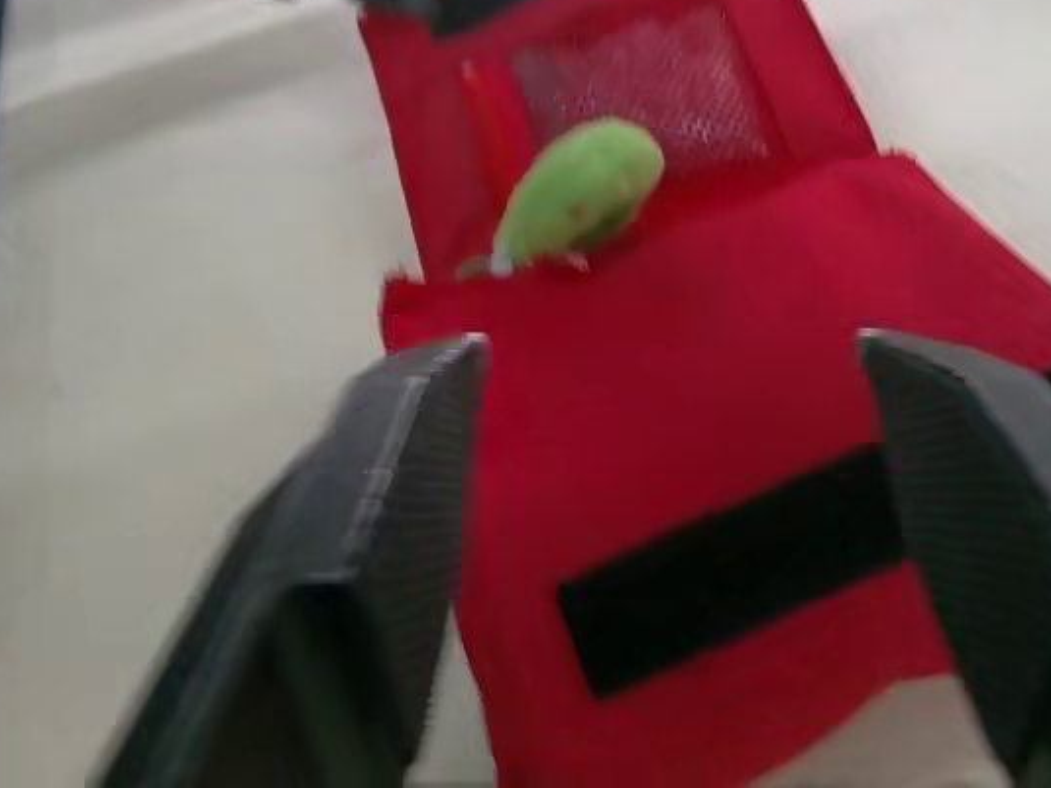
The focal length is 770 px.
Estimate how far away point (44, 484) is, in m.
0.235
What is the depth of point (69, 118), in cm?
37.6
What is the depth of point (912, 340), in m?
0.094
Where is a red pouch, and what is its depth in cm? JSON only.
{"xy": [668, 22], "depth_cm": 31.3}
